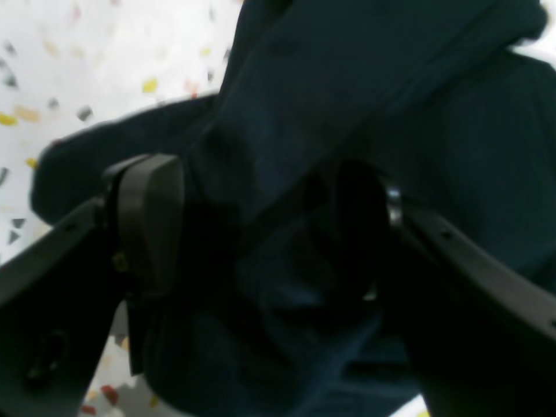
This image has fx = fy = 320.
The range from the camera to the point at <34, 49> is 18.4 centimeters.
Measured from the camera, the point at <130, 79> is 18.8 centimeters away.
The point at <423, 165> lies at roughly 15.7 centimeters from the camera.
